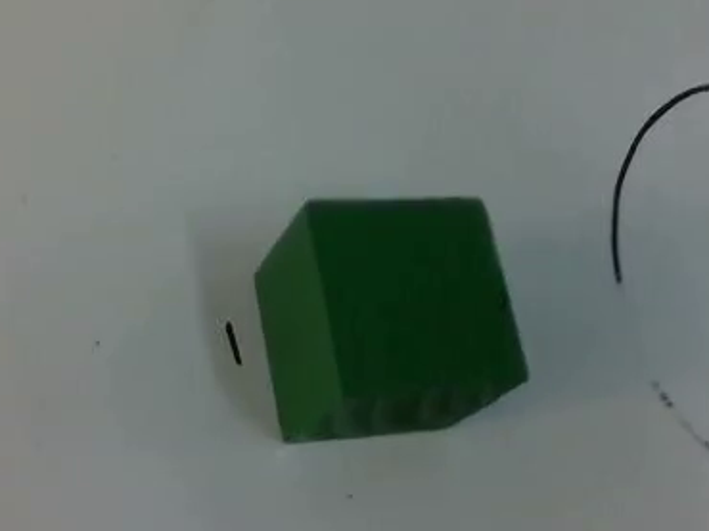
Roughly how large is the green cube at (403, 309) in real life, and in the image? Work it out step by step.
Physical span ≈ 6.6 cm
Endpoints: (264, 334), (505, 292)
Span in pixels = √((505 - 264)² + (334 - 292)²) = 245 px
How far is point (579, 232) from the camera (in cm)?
36.9
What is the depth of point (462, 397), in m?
0.286
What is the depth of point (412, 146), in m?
0.361
